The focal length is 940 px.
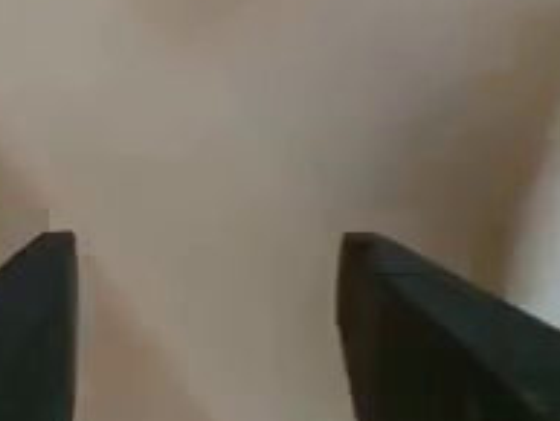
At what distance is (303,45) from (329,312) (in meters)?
0.045

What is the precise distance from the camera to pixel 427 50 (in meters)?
0.163

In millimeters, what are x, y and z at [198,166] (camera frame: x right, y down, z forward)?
(-14, -7, 156)

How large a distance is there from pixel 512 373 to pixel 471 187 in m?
0.090

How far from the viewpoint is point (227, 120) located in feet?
0.514

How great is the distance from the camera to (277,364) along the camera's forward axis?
0.531ft

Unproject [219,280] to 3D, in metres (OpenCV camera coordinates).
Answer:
(-0.011, 0.011, 0.159)

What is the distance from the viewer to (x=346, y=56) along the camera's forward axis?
160mm

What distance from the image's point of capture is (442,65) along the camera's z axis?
0.537ft

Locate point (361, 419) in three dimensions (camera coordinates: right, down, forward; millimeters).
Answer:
(9, 24, 113)

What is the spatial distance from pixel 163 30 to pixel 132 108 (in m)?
0.014

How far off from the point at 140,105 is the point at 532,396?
94mm

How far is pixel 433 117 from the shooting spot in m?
0.164

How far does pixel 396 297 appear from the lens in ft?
0.321

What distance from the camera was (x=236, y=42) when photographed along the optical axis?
0.512 ft

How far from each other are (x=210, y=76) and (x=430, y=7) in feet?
0.129

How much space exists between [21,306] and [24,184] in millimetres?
71

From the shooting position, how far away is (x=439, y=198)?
0.165m
